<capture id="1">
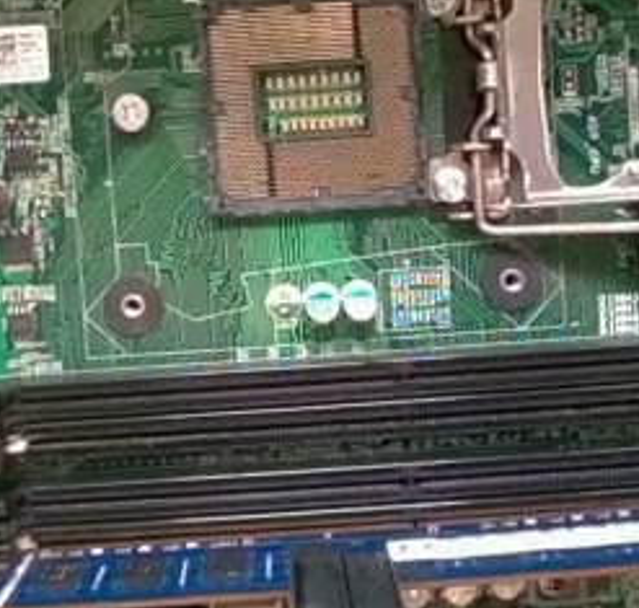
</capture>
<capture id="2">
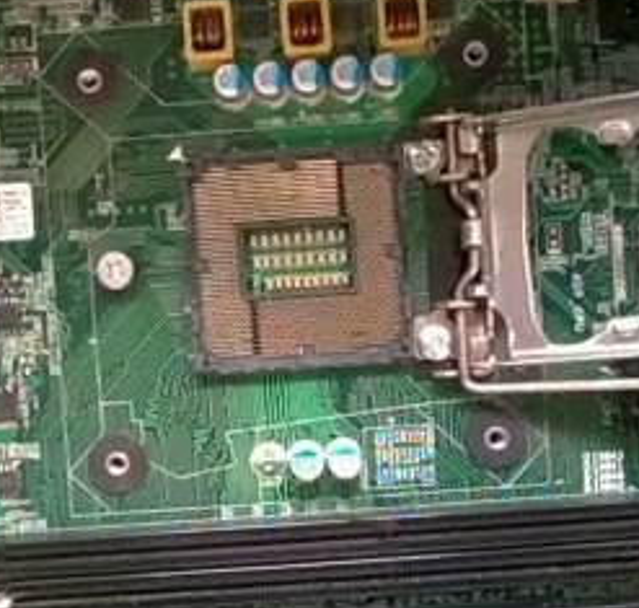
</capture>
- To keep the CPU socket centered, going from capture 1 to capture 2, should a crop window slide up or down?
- Down.
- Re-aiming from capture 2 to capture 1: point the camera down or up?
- Down.
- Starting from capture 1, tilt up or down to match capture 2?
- Up.
